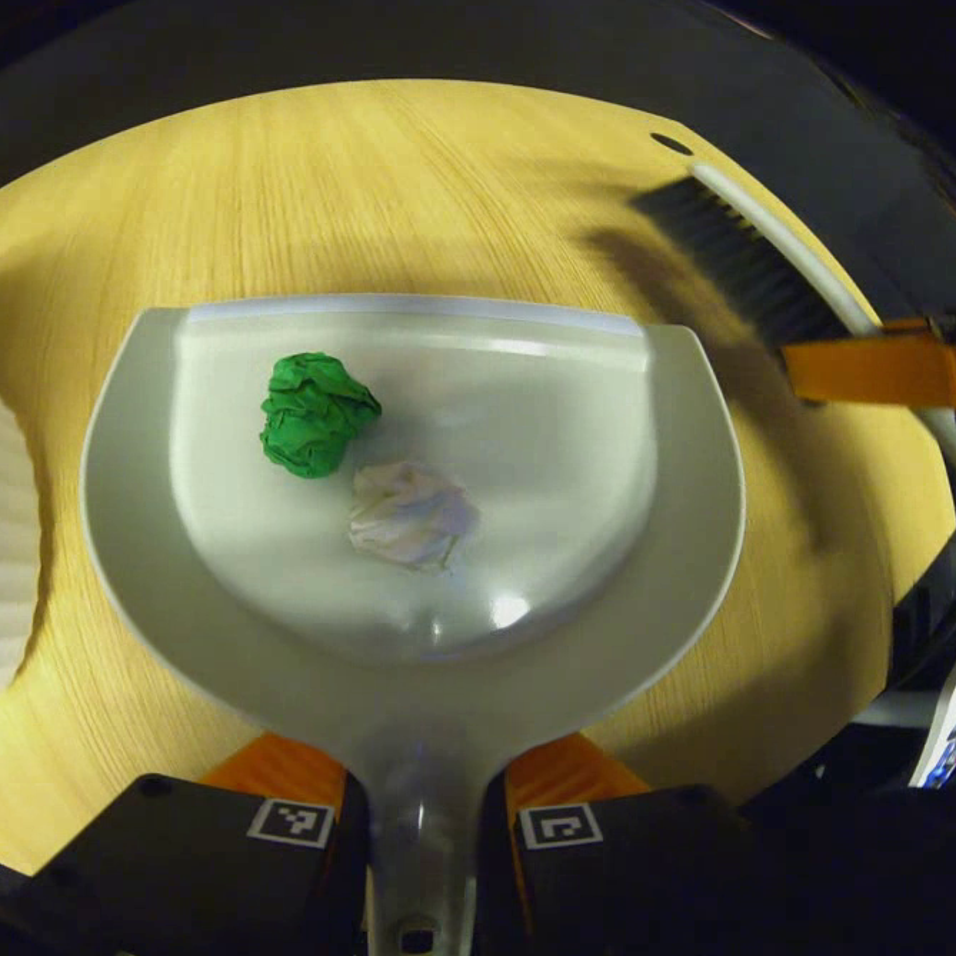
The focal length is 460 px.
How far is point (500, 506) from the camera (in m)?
0.14
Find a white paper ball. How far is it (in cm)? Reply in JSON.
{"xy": [412, 512], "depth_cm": 13.1}
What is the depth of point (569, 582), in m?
0.13
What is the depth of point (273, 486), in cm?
13.7
